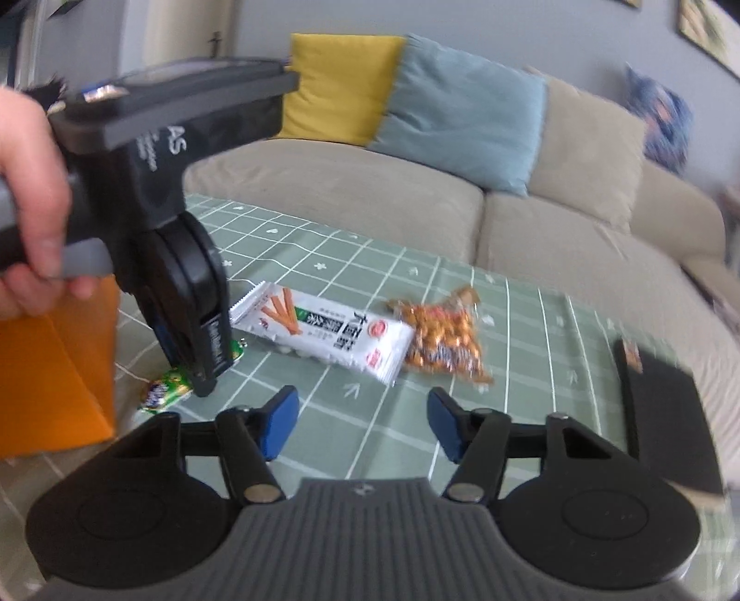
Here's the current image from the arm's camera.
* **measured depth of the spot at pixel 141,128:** 7.0 cm
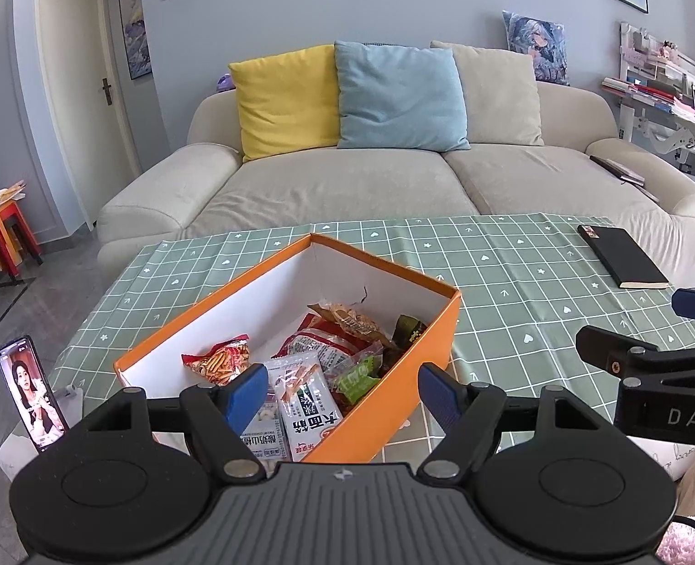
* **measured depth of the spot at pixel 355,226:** 68.5 cm
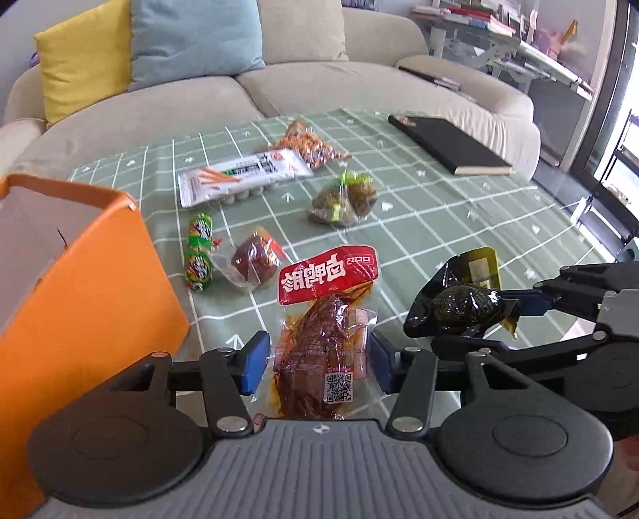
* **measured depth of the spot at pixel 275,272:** 23.5 cm
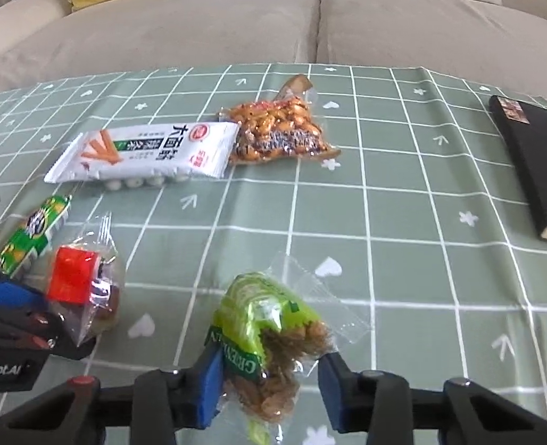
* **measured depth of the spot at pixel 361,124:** 33.3 cm
